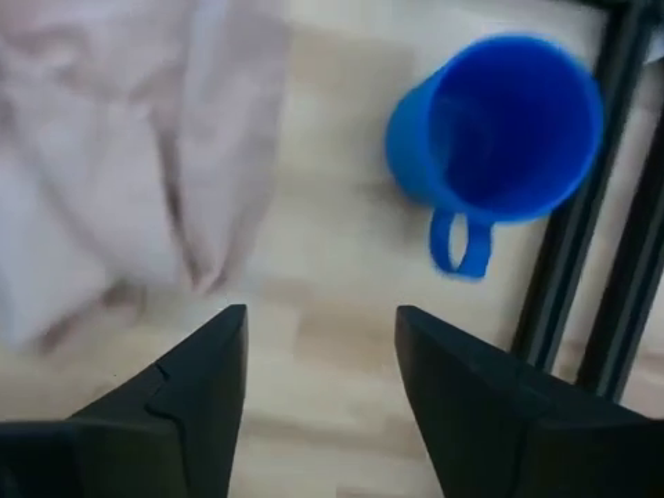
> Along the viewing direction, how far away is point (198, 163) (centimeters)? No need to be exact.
26 centimeters
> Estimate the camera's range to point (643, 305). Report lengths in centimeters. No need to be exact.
33 centimeters
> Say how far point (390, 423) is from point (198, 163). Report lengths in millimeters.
227 millimeters
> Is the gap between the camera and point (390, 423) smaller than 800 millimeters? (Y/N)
Y
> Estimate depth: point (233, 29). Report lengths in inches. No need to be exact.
10 inches
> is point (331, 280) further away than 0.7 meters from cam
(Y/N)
N
